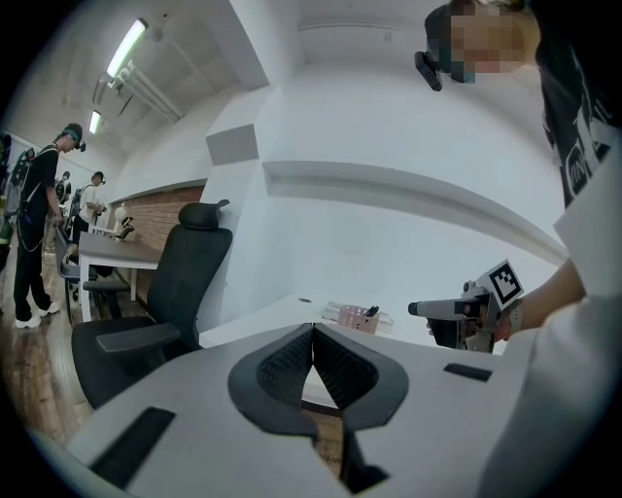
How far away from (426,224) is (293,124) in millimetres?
1039

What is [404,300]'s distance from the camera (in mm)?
686

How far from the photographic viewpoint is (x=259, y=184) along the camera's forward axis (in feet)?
2.64

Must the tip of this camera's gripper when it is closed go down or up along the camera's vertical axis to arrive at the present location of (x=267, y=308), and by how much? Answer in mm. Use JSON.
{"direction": "down", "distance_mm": 164}

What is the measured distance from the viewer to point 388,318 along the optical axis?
48.3 cm

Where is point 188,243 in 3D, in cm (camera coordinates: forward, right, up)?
(59.6, -61.0, 2.5)

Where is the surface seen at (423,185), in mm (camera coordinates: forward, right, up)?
(666, 620, 355)

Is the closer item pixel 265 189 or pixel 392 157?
pixel 392 157

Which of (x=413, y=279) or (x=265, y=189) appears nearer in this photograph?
(x=413, y=279)

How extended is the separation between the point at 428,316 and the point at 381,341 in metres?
0.19

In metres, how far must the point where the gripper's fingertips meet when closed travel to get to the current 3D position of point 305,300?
0.63

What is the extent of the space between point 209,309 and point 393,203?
1.17m

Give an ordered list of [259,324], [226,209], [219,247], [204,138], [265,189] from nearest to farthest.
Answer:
[259,324] < [219,247] < [226,209] < [265,189] < [204,138]

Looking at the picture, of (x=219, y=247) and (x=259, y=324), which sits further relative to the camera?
(x=219, y=247)

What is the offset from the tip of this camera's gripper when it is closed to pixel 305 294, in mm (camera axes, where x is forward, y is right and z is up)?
(682, -44, -200)

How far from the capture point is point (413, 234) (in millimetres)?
717

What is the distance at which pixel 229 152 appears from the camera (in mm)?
765

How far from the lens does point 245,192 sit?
73.6 cm

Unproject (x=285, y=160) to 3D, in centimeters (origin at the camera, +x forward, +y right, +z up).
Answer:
(75.4, -15.3, 50.6)

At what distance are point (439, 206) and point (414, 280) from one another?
47.8 cm

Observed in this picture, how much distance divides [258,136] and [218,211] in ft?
1.63

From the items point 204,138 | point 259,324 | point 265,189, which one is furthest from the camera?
point 204,138

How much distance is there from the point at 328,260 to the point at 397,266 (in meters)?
0.38

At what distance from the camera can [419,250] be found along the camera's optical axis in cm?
70.1

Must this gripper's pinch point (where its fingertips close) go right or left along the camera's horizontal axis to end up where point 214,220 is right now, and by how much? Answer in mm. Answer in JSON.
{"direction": "left", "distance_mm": 446}

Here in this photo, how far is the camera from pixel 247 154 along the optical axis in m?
0.76

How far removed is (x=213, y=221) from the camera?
0.58 meters
